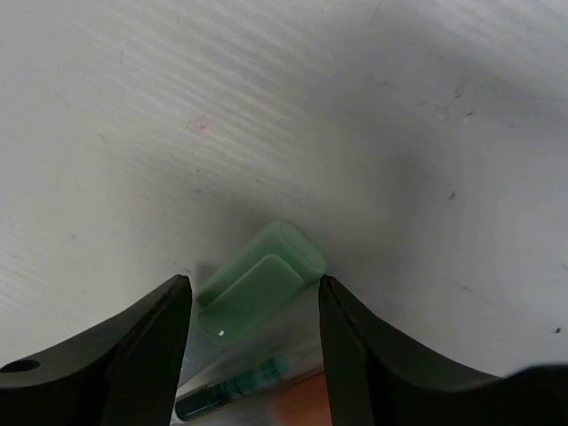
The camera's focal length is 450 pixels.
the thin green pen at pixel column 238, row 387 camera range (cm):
16.8
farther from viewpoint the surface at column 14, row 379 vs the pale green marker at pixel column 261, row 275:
pale green marker at pixel column 261, row 275
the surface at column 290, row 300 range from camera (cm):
13.9
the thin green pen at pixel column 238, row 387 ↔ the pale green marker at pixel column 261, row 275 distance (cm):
6.0
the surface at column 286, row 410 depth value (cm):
15.8
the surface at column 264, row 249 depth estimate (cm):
13.4
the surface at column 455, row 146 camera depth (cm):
12.4
